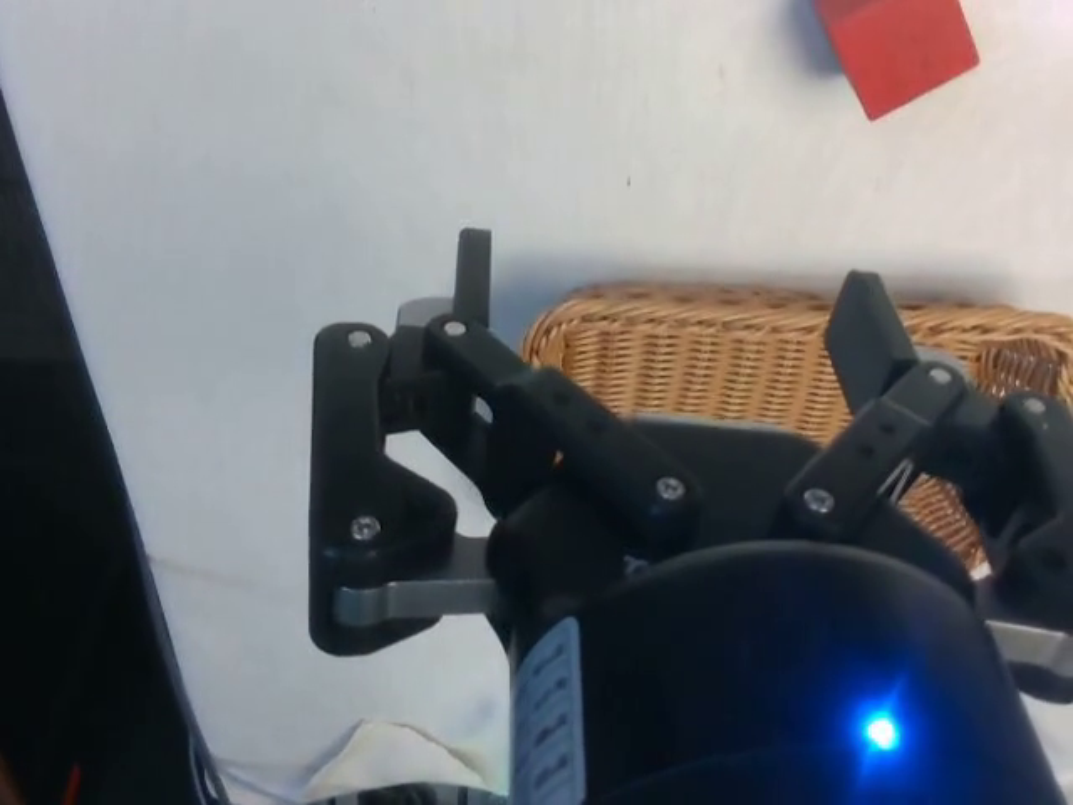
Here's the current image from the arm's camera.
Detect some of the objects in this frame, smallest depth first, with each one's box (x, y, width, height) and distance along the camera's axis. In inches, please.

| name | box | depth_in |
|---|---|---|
| red block | [813, 0, 166, 119] | 16.3 |
| white cloth | [0, 0, 1073, 802] | 19.9 |
| wicker basket | [523, 283, 550, 284] | 22.4 |

